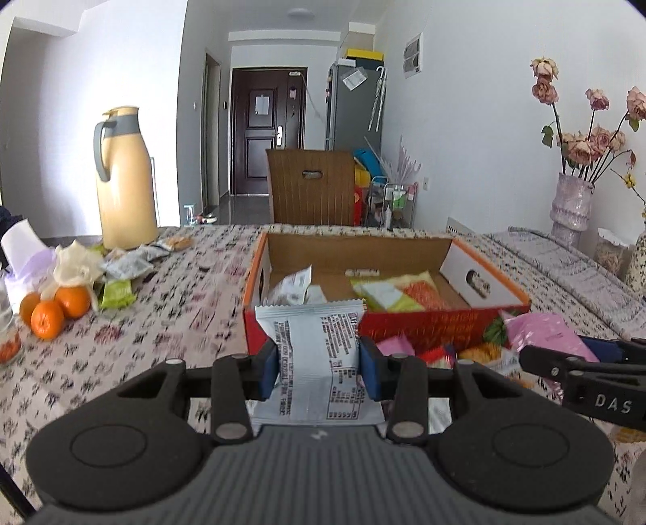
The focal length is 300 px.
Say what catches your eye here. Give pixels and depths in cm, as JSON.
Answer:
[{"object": "grey-white packet", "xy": [293, 287], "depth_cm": 30.8}, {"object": "open cardboard box", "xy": [420, 329], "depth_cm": 28.4}, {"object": "pale blue snack packet", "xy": [319, 360], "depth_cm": 12.2}, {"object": "yellow thermos jug", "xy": [125, 182], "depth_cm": 50.4}]

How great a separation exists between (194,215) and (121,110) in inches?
103.02

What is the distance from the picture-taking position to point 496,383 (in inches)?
3.05

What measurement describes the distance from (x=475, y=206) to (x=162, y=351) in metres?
1.49

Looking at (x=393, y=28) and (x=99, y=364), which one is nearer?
(x=99, y=364)

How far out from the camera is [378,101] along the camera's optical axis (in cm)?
272.7

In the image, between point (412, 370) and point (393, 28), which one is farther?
point (393, 28)

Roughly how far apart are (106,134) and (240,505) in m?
0.68

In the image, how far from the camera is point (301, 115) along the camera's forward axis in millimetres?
4280

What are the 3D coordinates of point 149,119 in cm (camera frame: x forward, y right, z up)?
(215.8, -154.4, 134.5)

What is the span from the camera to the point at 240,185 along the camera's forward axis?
456.7 cm

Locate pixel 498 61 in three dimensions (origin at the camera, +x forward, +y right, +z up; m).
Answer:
(0.966, 0.818, 0.961)

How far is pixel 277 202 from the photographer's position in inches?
46.55

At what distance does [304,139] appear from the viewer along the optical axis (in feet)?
14.52

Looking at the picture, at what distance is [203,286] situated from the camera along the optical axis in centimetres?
43.4

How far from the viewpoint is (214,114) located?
11.286 feet

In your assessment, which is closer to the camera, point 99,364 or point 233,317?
point 99,364

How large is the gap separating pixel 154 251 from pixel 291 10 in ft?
12.59
